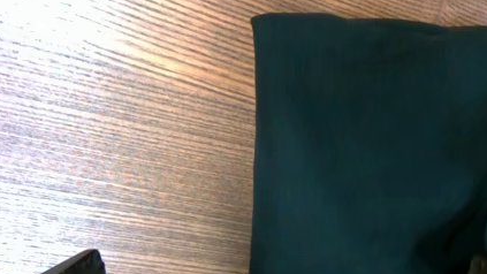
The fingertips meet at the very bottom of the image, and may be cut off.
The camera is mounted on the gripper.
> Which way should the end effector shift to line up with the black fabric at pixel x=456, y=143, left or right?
right
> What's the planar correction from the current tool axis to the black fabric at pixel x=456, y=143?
right by 9.6 cm, down by 2.5 cm
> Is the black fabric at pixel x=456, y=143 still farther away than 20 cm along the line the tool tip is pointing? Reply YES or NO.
NO
